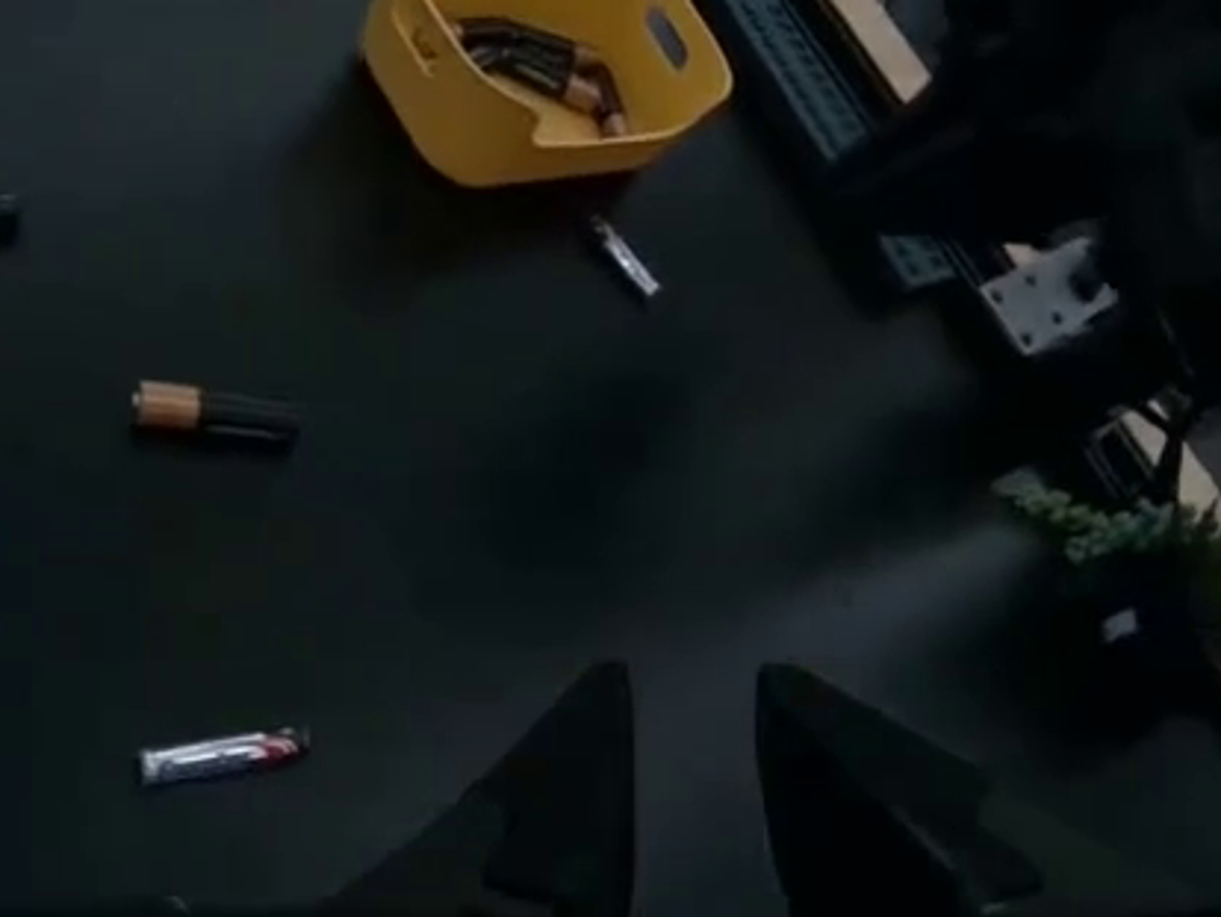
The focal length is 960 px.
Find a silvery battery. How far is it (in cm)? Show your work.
Position in the image: (222, 756)
Edge pixels: (139, 770), (308, 742)
Span in pixels = sqrt((308 - 139)^2 + (770 - 742)^2) = 171 px
True span: about 4.3 cm
Distance from the camera = focal length * true span / span in pixels = 960 * 4.3 / 171 = 24.1 cm
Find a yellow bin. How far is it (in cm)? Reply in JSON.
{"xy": [491, 131], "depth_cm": 36.6}
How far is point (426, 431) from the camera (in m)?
0.341
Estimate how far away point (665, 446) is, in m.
0.401
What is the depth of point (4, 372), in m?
0.273
